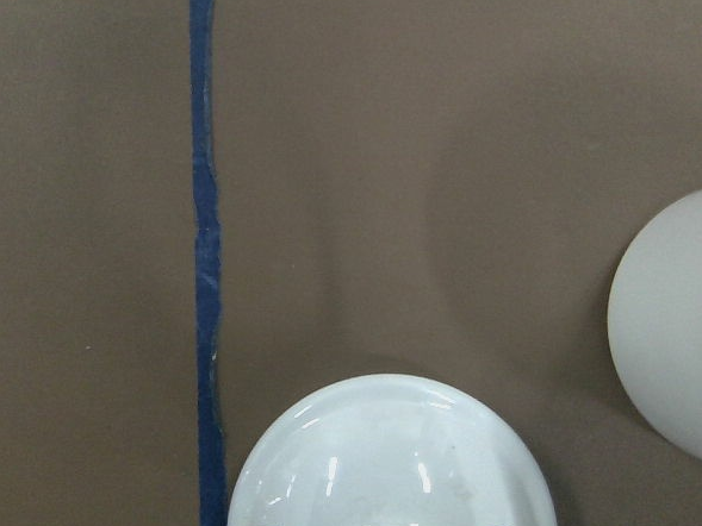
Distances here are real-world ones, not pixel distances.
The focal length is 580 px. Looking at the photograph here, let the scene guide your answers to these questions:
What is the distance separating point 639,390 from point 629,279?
0.035 m

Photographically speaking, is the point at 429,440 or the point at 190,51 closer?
the point at 429,440

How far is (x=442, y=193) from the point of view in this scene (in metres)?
0.199

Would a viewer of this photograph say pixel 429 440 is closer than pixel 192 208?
Yes

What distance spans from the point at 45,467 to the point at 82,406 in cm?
2.4

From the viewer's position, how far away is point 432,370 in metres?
0.196

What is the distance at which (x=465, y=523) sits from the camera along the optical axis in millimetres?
173

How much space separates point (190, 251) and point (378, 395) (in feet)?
0.269

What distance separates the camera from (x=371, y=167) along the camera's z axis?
20.2 centimetres

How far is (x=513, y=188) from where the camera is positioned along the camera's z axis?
0.646ft

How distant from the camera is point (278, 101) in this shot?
20.6 centimetres

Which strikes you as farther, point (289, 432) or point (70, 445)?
point (70, 445)

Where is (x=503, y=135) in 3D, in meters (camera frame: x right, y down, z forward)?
(0.053, -0.044, 0.198)

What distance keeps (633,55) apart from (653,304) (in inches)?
3.68

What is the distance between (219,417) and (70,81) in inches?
5.12

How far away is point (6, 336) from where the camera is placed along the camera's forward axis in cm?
21.0

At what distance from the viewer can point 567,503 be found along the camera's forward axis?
0.623 feet

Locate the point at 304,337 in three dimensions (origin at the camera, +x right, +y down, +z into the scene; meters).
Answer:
(-0.016, 0.025, 0.201)

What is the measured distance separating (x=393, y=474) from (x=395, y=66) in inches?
5.35

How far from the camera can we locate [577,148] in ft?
0.642

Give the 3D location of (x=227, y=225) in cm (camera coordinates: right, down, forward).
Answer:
(-4.3, -1.3, 20.5)
